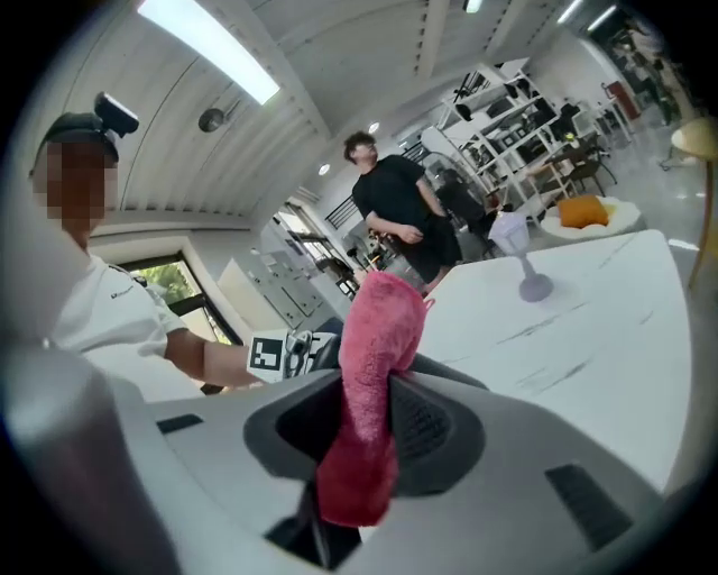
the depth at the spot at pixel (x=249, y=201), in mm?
I'd estimate 2229 mm.
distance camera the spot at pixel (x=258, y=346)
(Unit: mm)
The spot at pixel (x=258, y=346) sits about 243 mm away.
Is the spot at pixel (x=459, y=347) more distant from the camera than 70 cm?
no
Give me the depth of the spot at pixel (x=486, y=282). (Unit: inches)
I'd say 17.9 in.
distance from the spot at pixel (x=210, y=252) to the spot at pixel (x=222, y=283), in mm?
They're about 590 mm apart.
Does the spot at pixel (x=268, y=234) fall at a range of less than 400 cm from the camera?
yes
